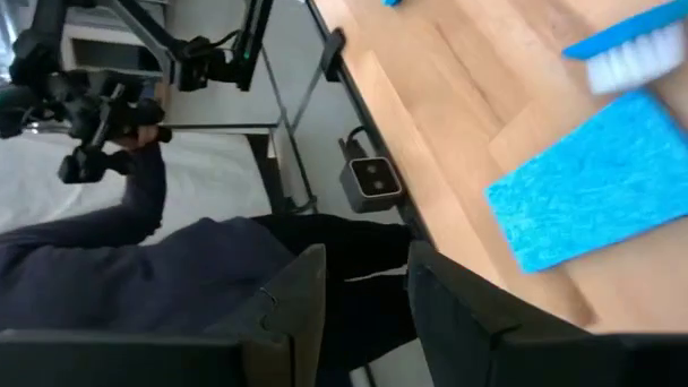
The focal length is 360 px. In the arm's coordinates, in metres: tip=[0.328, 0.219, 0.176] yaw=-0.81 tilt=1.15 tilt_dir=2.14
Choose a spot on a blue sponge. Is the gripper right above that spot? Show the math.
Blue sponge: pixel (599, 190)
Going straight down, the gripper lands at: (641, 209)
Error right in the image ~ -0.019 m
Error up in the image ~ 0.006 m
Image right, in the arm's axes = (cos(yaw), sin(yaw)) = (cos(-0.81), sin(-0.81)) = (0.689, -0.724)
Image up, in the arm's axes = (-sin(yaw), cos(yaw)) = (0.724, 0.689)
Move = error right * image right + error up * image up = -0.019 * (0.689, -0.724) + 0.006 * (0.724, 0.689) = (-0.009, 0.018) m
New position = tip + move = (0.328, 0.219) + (-0.009, 0.018) = (0.319, 0.237) m
Length of the move = sqrt((-0.009)**2 + 0.018**2) = 0.02012 m
Lined up (within 0.02 m)? 0.02012 >= 0.02, so no
